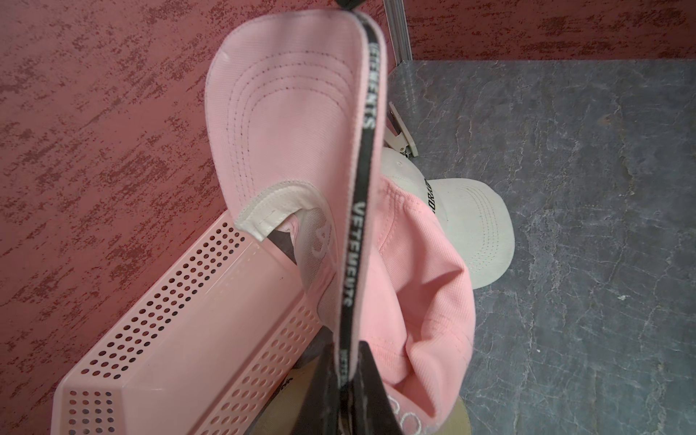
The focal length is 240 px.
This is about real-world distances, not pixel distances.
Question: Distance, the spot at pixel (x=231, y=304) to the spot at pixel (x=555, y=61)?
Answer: about 714 mm

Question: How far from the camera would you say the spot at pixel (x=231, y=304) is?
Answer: about 417 mm

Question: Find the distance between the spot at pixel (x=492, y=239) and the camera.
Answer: about 301 mm

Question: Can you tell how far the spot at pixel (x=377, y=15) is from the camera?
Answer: about 608 mm

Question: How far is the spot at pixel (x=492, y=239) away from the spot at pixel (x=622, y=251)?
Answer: about 123 mm

